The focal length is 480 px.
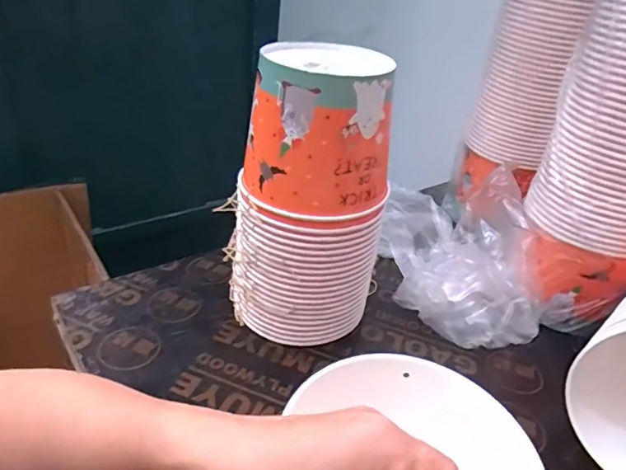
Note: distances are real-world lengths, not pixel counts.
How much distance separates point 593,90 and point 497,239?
23.2 cm

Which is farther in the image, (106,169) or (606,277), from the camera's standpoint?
(106,169)

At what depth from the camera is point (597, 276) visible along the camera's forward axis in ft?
1.858

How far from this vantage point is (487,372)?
543 mm

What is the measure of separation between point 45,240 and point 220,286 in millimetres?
775

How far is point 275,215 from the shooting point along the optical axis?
475mm

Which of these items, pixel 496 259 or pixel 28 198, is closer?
pixel 496 259

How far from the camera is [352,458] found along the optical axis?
0.696 feet

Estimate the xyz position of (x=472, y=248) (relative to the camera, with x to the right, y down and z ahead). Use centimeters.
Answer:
(20.0, 1.7, 59.7)

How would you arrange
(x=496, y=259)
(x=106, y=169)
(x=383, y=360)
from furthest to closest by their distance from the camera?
(x=106, y=169)
(x=496, y=259)
(x=383, y=360)

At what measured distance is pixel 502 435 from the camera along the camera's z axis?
310 mm

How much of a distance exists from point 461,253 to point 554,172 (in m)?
0.142

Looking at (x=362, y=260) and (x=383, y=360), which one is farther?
(x=362, y=260)

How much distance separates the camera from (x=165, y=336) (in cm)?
54.5

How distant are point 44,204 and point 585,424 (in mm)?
1144

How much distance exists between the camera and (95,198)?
4.369 feet

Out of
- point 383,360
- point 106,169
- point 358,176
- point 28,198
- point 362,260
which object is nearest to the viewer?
point 383,360

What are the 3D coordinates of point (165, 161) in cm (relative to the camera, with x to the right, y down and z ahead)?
(-42.1, -21.0, 135.9)

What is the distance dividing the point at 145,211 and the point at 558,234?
118.8cm

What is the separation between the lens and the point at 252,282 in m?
0.533

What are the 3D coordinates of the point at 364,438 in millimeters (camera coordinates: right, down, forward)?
(23, 93, 218)

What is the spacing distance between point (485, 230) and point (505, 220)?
0.032m

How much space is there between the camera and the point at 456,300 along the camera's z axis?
547 mm
